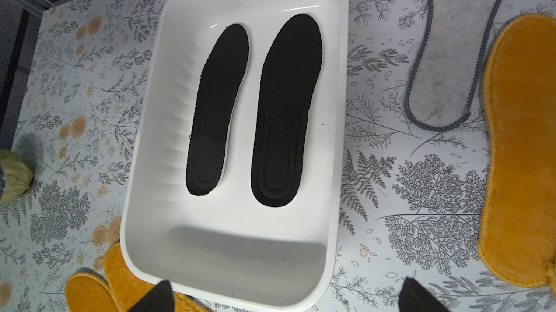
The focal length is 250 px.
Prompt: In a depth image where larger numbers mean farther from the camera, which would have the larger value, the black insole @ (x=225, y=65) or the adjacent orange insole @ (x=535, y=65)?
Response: the black insole

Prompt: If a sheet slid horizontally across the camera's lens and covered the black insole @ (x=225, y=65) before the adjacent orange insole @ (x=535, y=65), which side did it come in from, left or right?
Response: left

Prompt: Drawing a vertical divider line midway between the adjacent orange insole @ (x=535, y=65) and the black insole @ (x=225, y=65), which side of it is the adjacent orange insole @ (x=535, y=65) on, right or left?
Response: right

